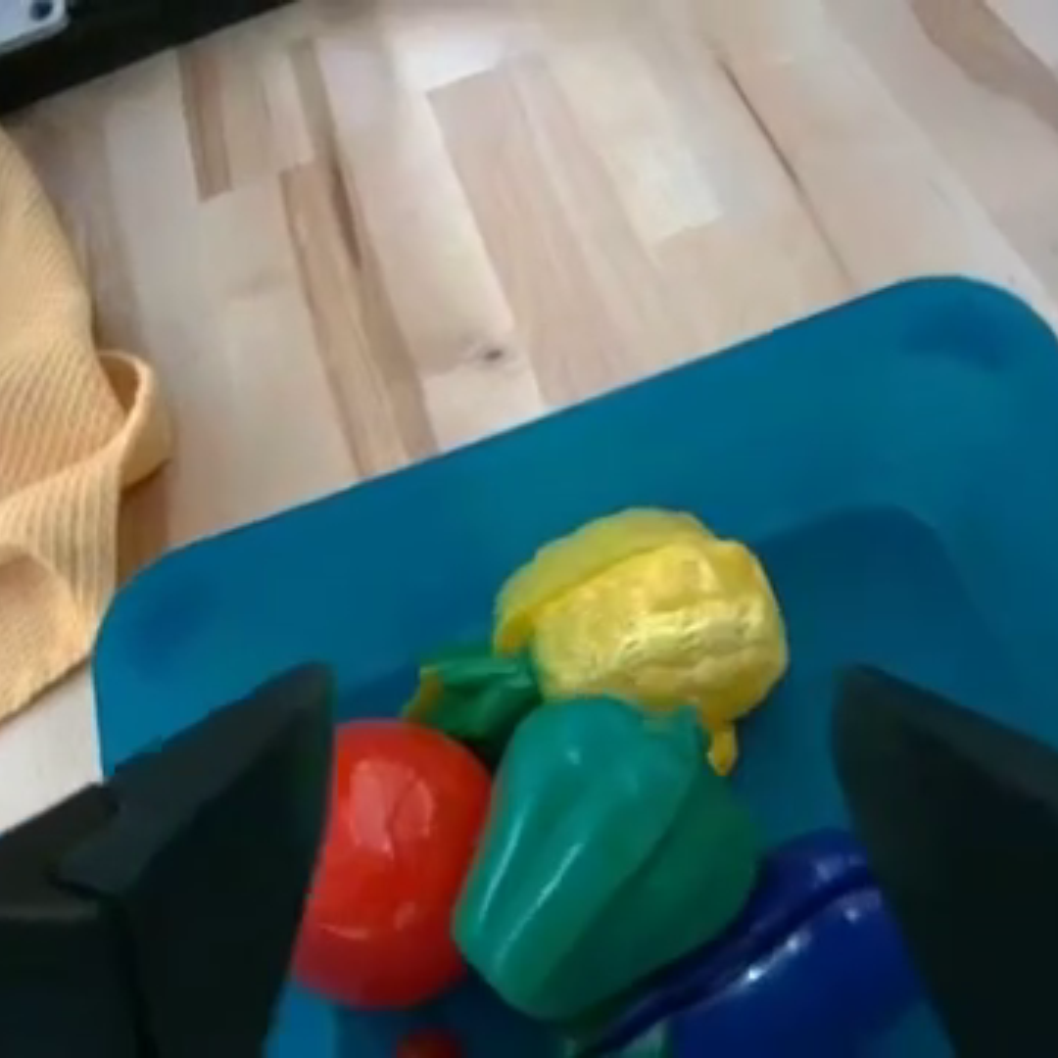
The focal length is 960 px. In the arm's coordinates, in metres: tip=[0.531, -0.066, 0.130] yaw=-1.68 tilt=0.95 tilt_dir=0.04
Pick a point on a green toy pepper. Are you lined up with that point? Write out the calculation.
Green toy pepper: at (618, 847)
Where the gripper would land if lowered straight down: (635, 839)
Gap right in the image ≈ -0.003 m
Gap up in the image ≈ -0.001 m
Image right, in the arm's axes = (cos(yaw), sin(yaw)) = (cos(-1.68), sin(-1.68)) = (-0.109, -0.994)
Image up, in the arm's axes = (-sin(yaw), cos(yaw)) = (0.994, -0.109)
Move = gap right × image right + gap up × image up = -0.003 × (-0.109, -0.994) + (-0.001) × (0.994, -0.109) = (-0.001, 0.003) m
Goal = tip + move = (0.531, -0.066) + (-0.001, 0.003) = (0.530, -0.063) m
Length of the move = √((-0.001)² + 0.003²) = 0.003 m
Lined up (within 0.02 m)? 0.003 < 0.02, so yes
